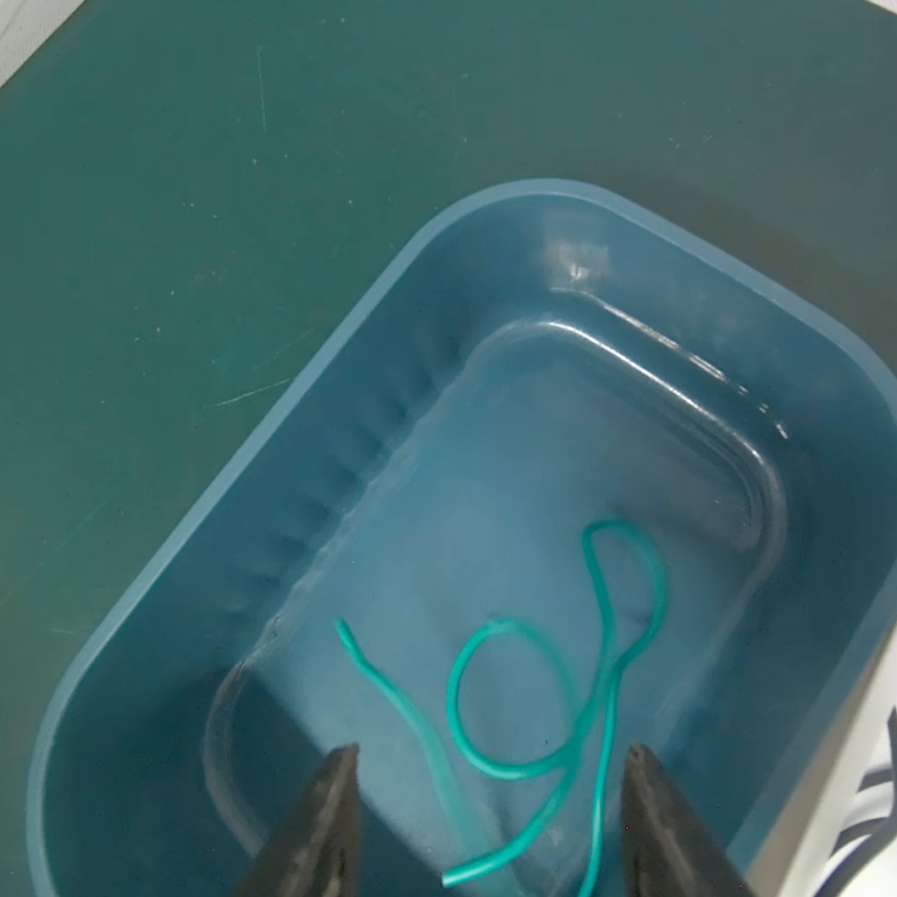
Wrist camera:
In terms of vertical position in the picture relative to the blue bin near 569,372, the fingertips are further down.
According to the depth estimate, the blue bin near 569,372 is 22.2 centimeters from the camera.
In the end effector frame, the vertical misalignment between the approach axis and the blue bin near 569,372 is 1.4 centimeters up.
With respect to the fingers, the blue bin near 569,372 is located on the right.
